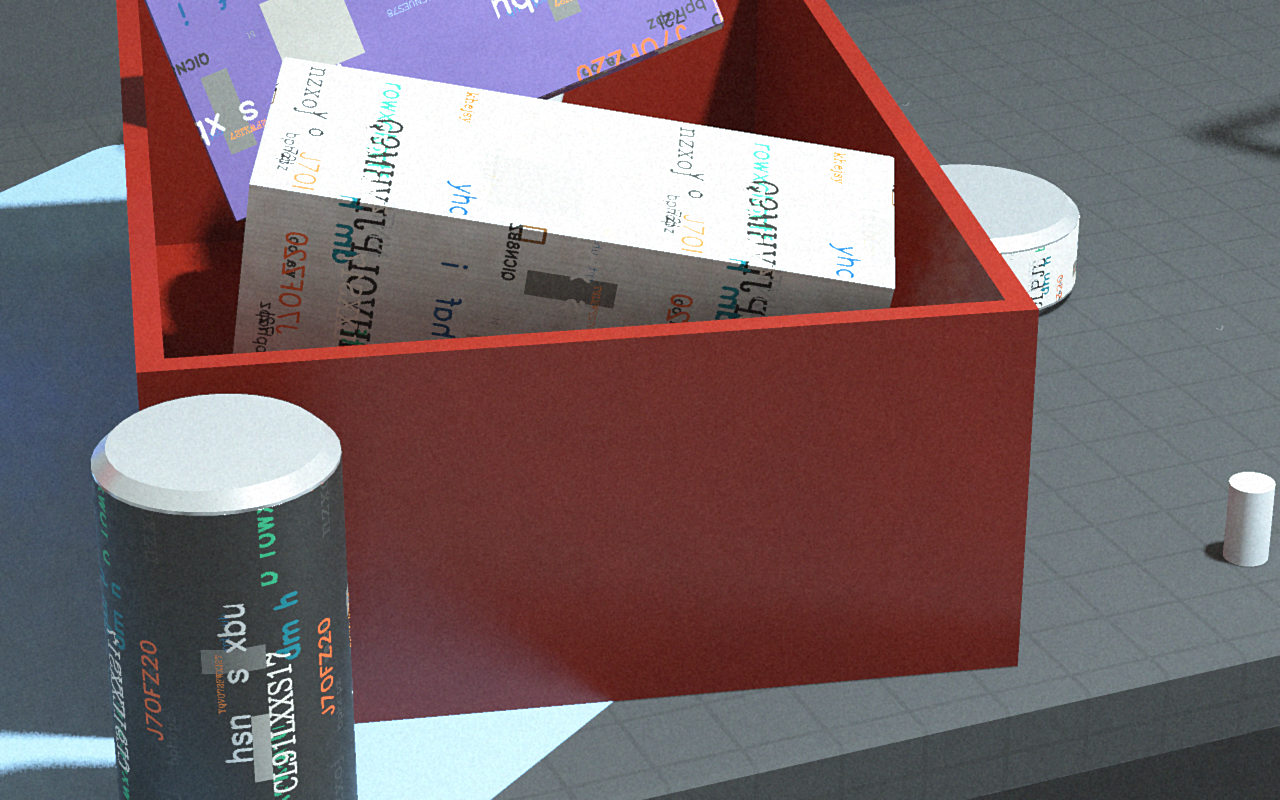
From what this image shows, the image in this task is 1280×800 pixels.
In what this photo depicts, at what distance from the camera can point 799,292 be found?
925mm

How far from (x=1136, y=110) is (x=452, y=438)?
593 mm

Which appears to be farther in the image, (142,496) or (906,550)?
(906,550)

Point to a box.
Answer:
(537, 218)

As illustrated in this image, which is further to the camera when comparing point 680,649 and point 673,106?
point 673,106

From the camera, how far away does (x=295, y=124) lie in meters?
0.937

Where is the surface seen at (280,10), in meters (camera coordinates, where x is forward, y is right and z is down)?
(1.032, -0.118, -0.128)

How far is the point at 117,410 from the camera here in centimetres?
112.8

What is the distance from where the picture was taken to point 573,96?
1260 millimetres

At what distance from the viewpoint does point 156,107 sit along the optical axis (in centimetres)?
123.3

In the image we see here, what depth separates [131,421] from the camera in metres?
0.842

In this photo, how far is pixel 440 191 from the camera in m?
0.922

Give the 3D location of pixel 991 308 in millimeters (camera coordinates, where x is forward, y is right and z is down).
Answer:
(914, 102, -27)

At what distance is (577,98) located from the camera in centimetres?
126.0

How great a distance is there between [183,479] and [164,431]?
0.029 m

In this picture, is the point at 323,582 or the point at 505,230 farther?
the point at 505,230

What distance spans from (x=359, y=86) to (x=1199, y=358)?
14.57 inches

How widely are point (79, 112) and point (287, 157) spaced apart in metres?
0.670
